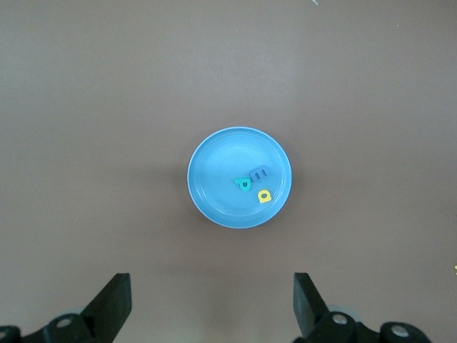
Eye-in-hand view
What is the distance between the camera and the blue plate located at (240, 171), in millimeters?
542 mm.
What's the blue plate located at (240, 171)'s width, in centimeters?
Around 19.7 cm across.
